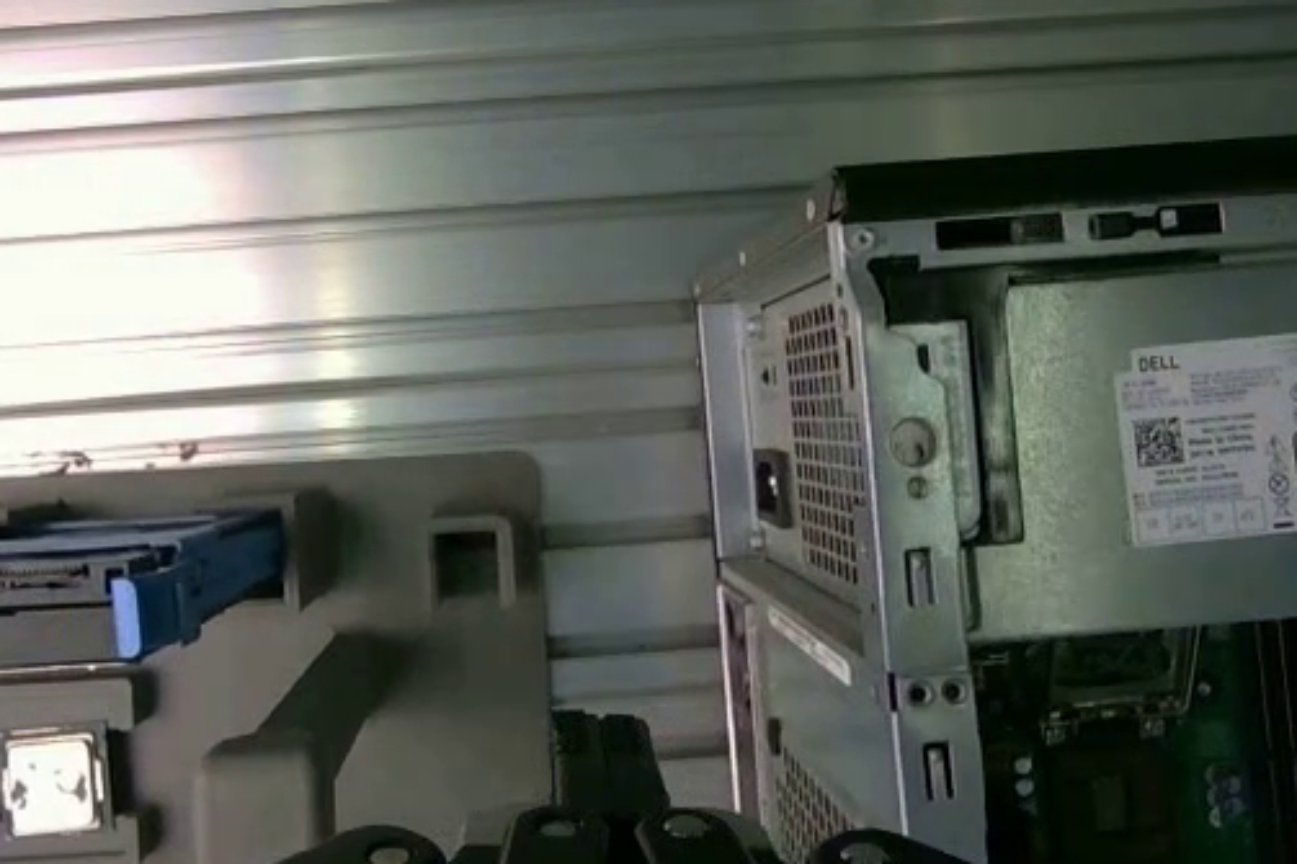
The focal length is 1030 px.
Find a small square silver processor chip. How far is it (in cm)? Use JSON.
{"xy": [52, 769], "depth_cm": 34.7}
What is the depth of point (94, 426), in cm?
37.4
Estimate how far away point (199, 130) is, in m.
0.378
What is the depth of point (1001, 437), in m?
0.205
